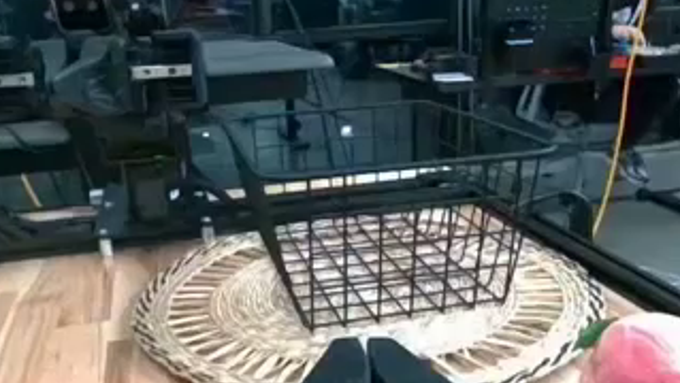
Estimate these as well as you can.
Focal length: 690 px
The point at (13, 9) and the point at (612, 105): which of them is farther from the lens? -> The point at (13, 9)
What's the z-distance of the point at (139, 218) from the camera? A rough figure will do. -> 730 mm
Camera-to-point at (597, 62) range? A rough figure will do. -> 2487 mm
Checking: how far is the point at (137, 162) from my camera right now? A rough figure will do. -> 714 mm
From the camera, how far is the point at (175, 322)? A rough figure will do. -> 538 mm
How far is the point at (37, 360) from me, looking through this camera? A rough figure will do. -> 493 mm
